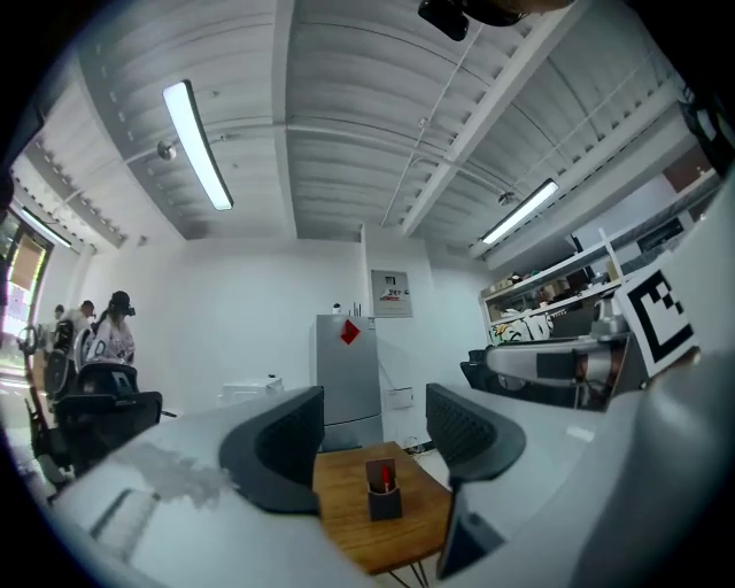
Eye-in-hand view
straight-line distance the surface at (487, 277) to the surface at (394, 385) (feet) ... 8
3D distance between the surface at (376, 151) and the surface at (433, 265) (feet) ... 6
the surface at (487, 277) observed depth (feet) ... 9
more remote of the surface at (376, 151) and the surface at (394, 385) ... surface at (394, 385)
the surface at (433, 265) vs the surface at (404, 209) closest ... surface at (404, 209)
camera depth of the surface at (386, 201) (feet) ... 6
camera depth of the surface at (461, 322) (feet) ... 8
